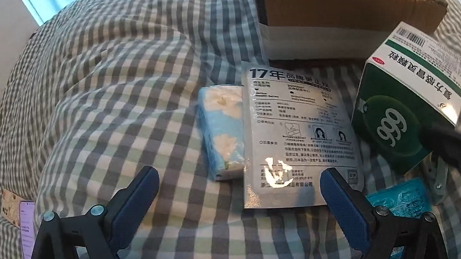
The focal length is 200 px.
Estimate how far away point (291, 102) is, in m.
0.16
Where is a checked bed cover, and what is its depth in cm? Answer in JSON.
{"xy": [134, 47], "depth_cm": 20.3}
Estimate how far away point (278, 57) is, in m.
0.20
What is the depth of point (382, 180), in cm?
13.6
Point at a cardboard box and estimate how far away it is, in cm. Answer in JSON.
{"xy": [343, 5], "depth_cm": 13.0}
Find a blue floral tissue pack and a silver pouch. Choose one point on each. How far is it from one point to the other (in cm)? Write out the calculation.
Blue floral tissue pack: pixel (223, 130), depth: about 13.5 cm
Silver pouch: pixel (298, 137), depth: about 14.2 cm
Offset in the image plane: about 5.5 cm
Depth offset = 14.2 - 13.5 = 0.7 cm
Distance = sqrt(offset in the image plane^2 + depth offset^2) = sqrt(5.5^2 + 0.7^2) = 5.5 cm
